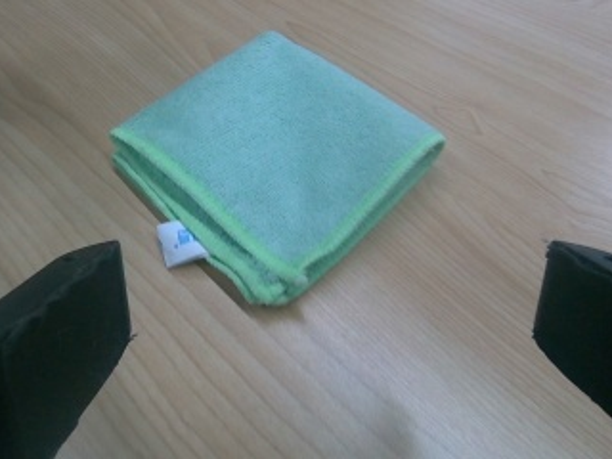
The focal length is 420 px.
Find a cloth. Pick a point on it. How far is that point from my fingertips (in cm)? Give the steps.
Where the fingertips would meet: pixel (326, 261), depth ~ 11.2 cm
Cloth: pixel (278, 155), depth ~ 19.5 cm
Ahead = object depth - fingertip depth = 19.5 - 11.2 = 8.3 cm
Right of the fingertips ~ -1.6 cm
Down from the fingertips ~ -4.3 cm
Straight-line distance = sqrt(ahead**2 + right**2 + down**2) = sqrt(8.3**2 + (-1.6)**2 + (-4.3)**2) = 9.5 cm
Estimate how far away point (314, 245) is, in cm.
17.4
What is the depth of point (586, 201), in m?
0.21
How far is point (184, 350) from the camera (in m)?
0.17
